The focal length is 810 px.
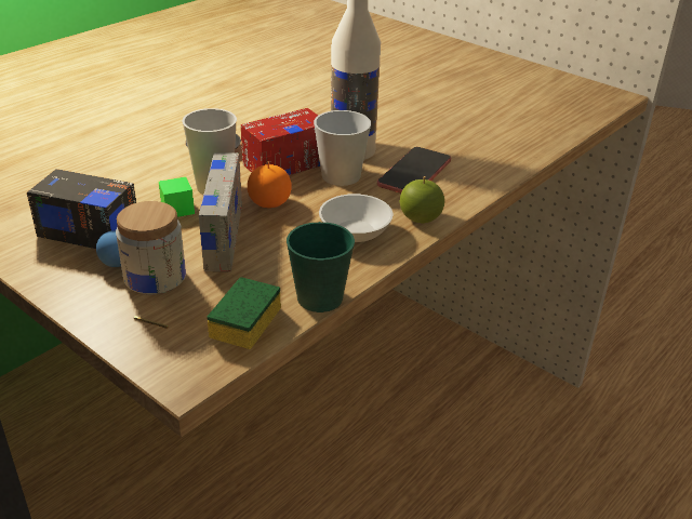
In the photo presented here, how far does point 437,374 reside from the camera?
2.03 m

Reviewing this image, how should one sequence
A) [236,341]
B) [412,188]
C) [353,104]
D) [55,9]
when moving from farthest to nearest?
[55,9]
[353,104]
[412,188]
[236,341]

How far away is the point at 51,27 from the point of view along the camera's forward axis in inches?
67.53

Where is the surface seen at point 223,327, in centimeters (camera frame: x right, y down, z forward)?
(-14.2, 7.8, 93.4)

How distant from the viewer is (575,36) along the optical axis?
5.288 ft

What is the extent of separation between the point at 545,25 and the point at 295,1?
25.55 inches

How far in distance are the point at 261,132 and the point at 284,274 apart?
11.06 inches

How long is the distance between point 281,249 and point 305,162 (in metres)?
0.22

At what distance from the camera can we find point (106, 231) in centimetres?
107.6

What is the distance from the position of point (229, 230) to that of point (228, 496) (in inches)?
33.81

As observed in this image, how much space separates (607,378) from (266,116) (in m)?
1.13

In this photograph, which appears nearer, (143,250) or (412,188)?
(143,250)

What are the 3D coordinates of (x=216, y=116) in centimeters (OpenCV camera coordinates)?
(-19.3, -21.4, 121.2)

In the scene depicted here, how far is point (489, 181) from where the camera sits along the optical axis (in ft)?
4.20

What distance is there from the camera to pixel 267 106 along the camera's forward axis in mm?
1487

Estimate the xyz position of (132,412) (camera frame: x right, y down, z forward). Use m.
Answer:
(-0.500, 0.358, 1.897)

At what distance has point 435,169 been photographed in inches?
50.81

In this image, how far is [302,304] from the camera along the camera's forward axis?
1004mm

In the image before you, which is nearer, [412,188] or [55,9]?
[412,188]

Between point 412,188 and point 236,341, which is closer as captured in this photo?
point 236,341

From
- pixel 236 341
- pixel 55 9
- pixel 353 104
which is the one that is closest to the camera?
pixel 236 341

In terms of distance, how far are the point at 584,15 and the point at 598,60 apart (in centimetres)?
9.0

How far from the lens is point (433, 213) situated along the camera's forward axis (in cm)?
114.4
